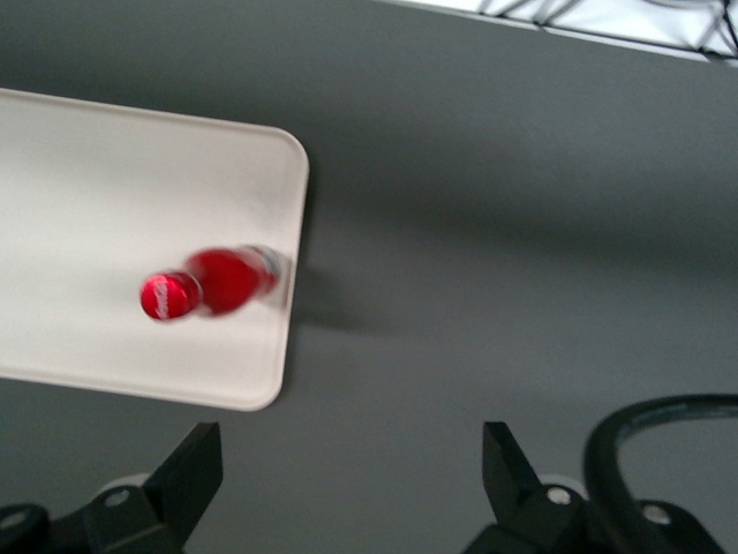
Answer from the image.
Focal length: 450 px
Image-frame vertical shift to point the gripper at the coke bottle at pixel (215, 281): up
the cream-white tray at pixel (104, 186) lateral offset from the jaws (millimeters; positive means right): -252
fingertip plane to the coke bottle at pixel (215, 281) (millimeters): 139
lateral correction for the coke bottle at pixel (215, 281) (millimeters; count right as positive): -95
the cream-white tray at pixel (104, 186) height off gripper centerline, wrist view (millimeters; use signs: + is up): 106
